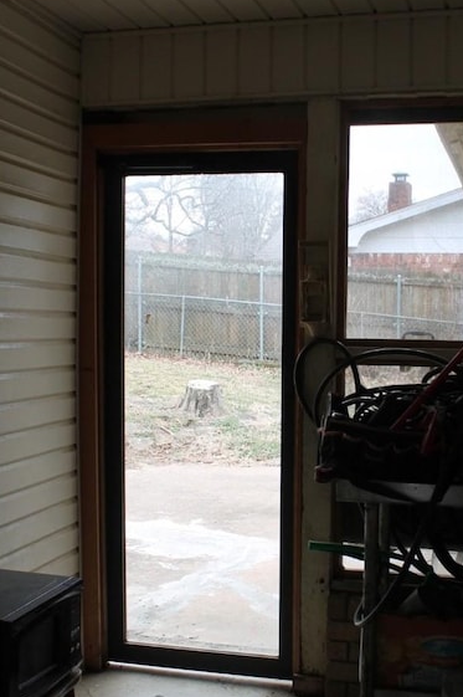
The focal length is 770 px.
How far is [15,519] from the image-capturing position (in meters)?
3.17

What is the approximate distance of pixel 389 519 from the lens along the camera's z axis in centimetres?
291

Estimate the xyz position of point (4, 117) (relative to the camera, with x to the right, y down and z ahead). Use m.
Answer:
(-0.89, -0.90, 3.11)

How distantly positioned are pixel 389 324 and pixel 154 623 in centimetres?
183

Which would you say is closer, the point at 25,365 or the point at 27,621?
the point at 27,621

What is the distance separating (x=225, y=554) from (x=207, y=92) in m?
2.12

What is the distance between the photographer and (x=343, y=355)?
330cm

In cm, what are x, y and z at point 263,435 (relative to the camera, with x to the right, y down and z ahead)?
(15, 40, 354)

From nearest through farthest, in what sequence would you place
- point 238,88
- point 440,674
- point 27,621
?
point 27,621 < point 440,674 < point 238,88

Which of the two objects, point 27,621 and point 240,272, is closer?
point 27,621

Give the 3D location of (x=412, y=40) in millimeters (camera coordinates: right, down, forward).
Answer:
(752, -1274, 3192)

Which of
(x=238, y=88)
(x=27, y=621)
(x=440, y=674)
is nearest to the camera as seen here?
(x=27, y=621)

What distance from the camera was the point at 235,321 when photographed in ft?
11.6

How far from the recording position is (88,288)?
11.8 ft

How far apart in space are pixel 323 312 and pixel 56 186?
1294 millimetres

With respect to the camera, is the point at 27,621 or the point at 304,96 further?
the point at 304,96

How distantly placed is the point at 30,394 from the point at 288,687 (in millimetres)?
1724

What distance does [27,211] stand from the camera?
3253mm

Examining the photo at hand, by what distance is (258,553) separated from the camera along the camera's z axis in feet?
11.8

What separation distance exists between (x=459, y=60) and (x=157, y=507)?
7.87 feet

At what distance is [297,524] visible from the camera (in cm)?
339

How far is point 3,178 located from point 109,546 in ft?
5.72

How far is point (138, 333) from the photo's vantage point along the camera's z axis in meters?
3.67
